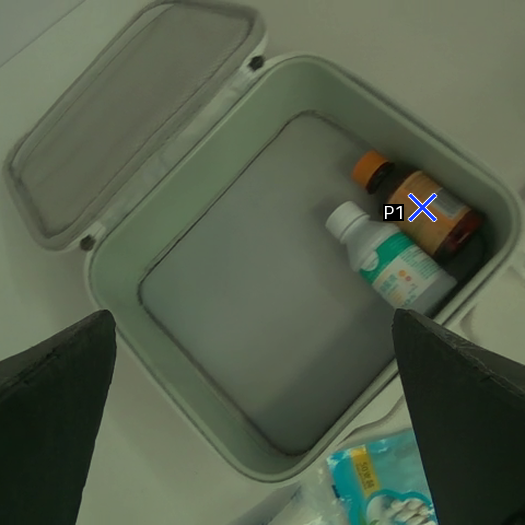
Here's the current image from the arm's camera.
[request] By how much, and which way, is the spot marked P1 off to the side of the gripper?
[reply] 117mm right
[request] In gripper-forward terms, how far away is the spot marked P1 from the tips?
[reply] 162mm
